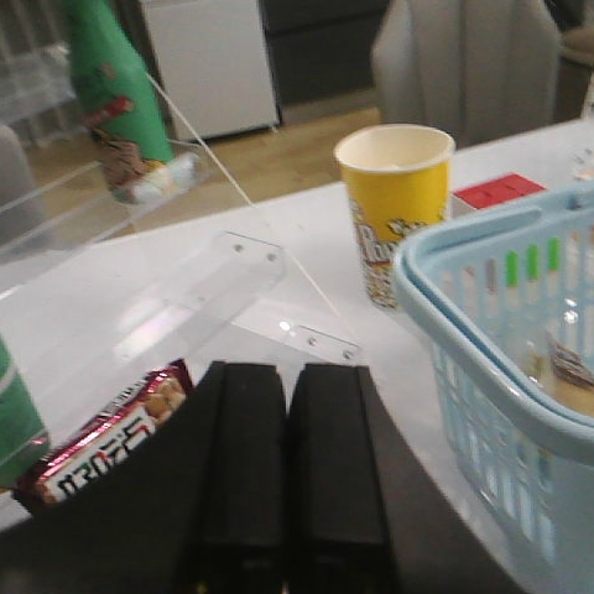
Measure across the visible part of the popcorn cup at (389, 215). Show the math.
True size ≈ 9.7 cm
Opposite edges: (354, 224), (447, 201)
Apparent size = √((447 - 354)² + (224 - 201)²) = 96 px
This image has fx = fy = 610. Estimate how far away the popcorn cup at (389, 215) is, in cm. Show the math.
Distance from the camera = focal length · true size / apparent size = 610 · 9.7 / 96 = 61.6 cm
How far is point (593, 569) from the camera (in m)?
0.373
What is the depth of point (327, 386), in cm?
10.4
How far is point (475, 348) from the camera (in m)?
0.342
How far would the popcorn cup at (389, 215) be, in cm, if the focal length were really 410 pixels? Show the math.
Distance from the camera = focal length · true size / apparent size = 410 · 9.7 / 96 = 41.4 cm
